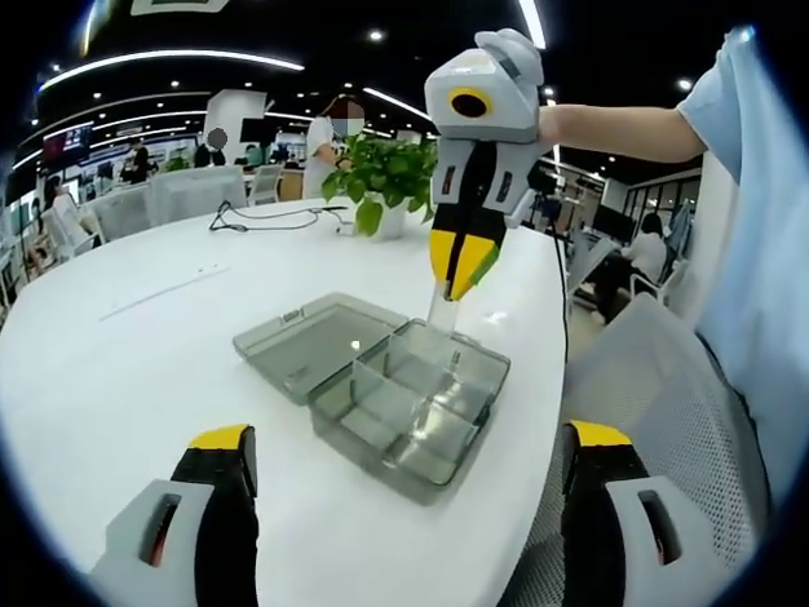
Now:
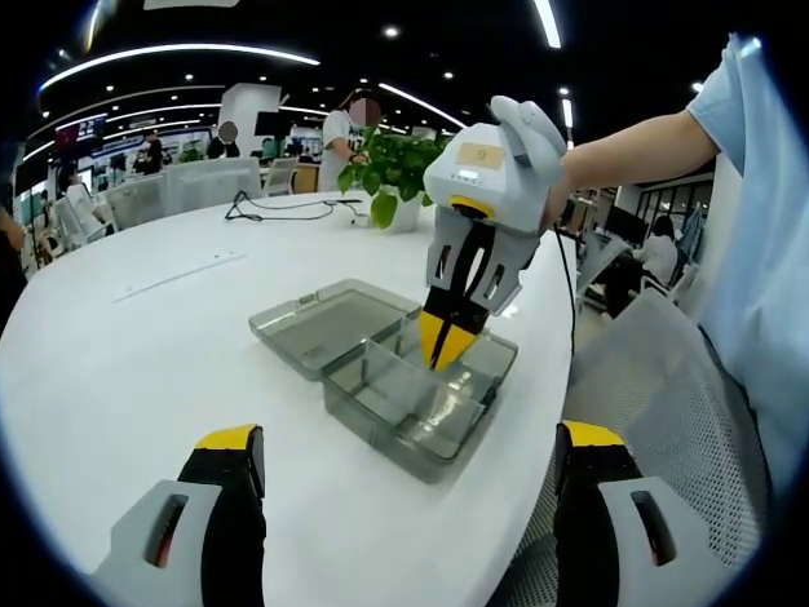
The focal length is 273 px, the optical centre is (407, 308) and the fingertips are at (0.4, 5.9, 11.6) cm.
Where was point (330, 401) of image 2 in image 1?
[317, 424]
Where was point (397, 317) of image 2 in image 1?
[384, 333]
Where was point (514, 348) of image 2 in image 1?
[507, 361]
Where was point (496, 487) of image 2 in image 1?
[493, 507]
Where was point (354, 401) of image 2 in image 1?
[341, 426]
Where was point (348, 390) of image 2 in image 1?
[333, 415]
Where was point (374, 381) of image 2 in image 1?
[363, 400]
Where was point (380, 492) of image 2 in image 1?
[374, 517]
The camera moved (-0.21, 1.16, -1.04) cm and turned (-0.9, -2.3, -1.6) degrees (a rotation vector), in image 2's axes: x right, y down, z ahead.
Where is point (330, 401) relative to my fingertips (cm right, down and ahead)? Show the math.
In image 1: (317, 424)
Lens distortion: too large to triangulate
Depth ~ 19.9 cm
Right of the camera ~ -6.0 cm
Down from the camera ~ 7.2 cm
Offset = (right, down, depth) - fingertips = (-6.0, 7.2, 19.9) - (0.4, 5.9, 11.6) = (-6.4, 1.3, 8.3) cm
Between the fingers? no
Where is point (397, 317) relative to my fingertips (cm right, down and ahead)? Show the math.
In image 1: (384, 333)
Lens distortion: too large to triangulate
Depth ~ 31.2 cm
Right of the camera = (x - centre x) * depth / focal length = (397 - 407) * 31.2 / 273 = -1.1 cm
Down from the camera = (y - centre y) * depth / focal length = (317 - 308) * 31.2 / 273 = 1.0 cm
Offset = (right, down, depth) - fingertips = (-1.1, 1.0, 31.2) - (0.4, 5.9, 11.6) = (-1.5, -4.9, 19.6) cm
Between the fingers? no
